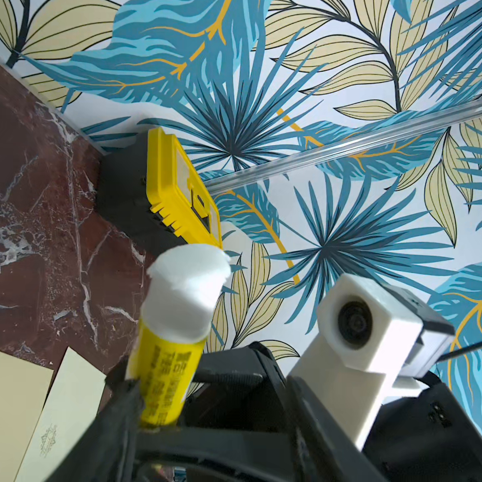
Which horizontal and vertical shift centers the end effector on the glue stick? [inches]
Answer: left by 0 inches, up by 1 inch
